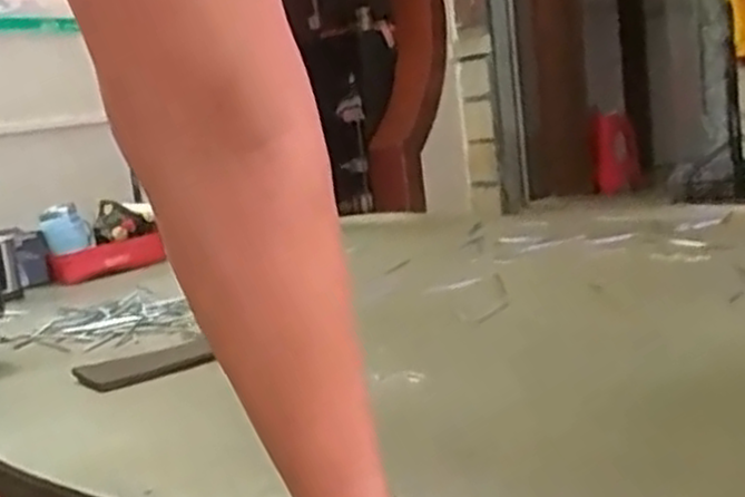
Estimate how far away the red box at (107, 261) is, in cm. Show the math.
Edges: (50, 272), (164, 247)
True size ~ 24.1 cm
Size in the image = sqrt((164 - 50)**2 + (272 - 247)**2) = 117 px
Focal length ~ 830 px
Distance from the camera = focal length * true size / size in the image = 830 * 24.1 / 117 = 171.0 cm
